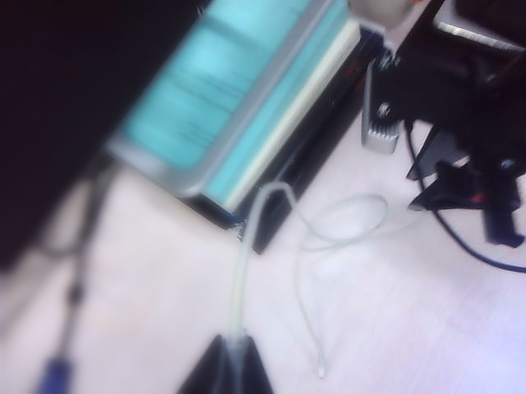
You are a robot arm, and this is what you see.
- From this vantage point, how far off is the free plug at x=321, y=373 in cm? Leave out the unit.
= 37
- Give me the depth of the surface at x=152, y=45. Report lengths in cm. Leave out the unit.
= 29
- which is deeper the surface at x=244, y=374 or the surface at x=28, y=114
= surface at x=28, y=114
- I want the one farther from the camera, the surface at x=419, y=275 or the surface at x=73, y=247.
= surface at x=73, y=247
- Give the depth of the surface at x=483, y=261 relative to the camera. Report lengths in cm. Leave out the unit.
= 37
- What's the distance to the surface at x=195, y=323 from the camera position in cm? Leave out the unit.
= 42
